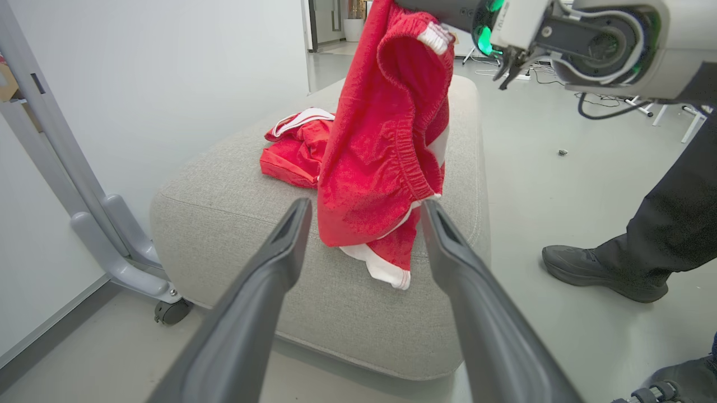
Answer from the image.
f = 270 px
Check if pixel (526, 257) is closer to camera than pixel (195, 251). Reply YES or NO.
NO
Estimate how far from the lens pixel (181, 50) is. Give it in mm. Reply in plain English.
Pixel (181, 50) has a depth from the camera of 716 millimetres.
Could you check which is nearer to the camera, pixel (209, 117) or pixel (168, 112)? Reply in plain English.
Of pixel (209, 117) and pixel (168, 112), the one in front from the camera's view is pixel (168, 112).
Give the depth of pixel (138, 29) relative to the camera. Give it in mm. Reply in plain English.
The estimated depth of pixel (138, 29) from the camera is 605 millimetres.
Not the pixel distance, the real one: how far is pixel (526, 257) from pixel (209, 117)? Give it in mm. Reply in plain English.
The estimated distance from pixel (209, 117) to pixel (526, 257) is 1054 millimetres.
Estimate the distance from the camera to pixel (312, 166). Give it in mm. Reply in plain English.
Pixel (312, 166) sits 405 millimetres from the camera.
need distance pixel (138, 29) to pixel (195, 251)
Give it in mm. Reply in plain English.
Measured point to point, pixel (138, 29) and pixel (195, 251) are 578 millimetres apart.
